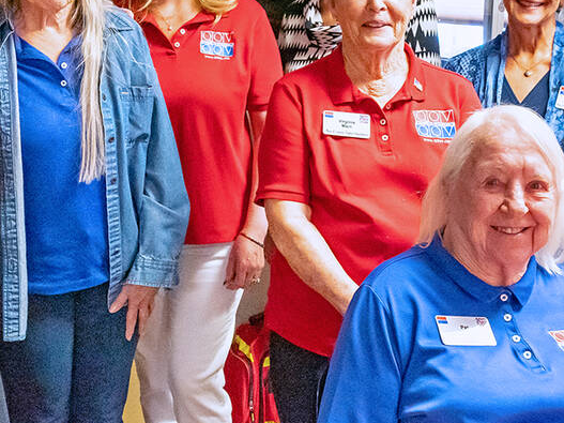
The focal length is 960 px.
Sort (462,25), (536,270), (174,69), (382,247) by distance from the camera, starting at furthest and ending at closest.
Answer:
1. (462,25)
2. (174,69)
3. (382,247)
4. (536,270)

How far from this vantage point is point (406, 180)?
6.46 feet

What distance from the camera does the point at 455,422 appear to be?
139cm

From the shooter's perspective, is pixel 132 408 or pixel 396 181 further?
pixel 132 408

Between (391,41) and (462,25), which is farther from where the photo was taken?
(462,25)

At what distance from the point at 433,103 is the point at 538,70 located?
1.81ft

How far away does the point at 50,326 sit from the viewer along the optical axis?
204 cm

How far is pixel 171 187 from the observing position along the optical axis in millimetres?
2206

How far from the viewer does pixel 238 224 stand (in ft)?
8.05

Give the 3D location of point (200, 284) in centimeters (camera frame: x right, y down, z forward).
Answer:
(-20, 18, 243)

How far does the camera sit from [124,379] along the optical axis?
2.22 metres

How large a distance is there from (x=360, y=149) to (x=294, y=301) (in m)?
0.34

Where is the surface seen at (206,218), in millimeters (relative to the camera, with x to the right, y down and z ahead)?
(-189, 19, 2403)

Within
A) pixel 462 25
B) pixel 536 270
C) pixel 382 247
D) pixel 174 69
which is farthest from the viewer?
pixel 462 25

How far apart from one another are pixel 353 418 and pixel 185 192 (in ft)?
3.16

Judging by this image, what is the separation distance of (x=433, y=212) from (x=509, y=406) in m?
0.35

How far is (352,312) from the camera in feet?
4.82

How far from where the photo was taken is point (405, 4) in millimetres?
2000

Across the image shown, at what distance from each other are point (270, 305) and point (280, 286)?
6 cm

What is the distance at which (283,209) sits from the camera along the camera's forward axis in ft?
6.40

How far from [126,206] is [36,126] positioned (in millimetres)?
265

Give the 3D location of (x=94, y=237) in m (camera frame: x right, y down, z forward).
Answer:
(-0.40, 0.05, 2.06)

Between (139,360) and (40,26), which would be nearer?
(40,26)
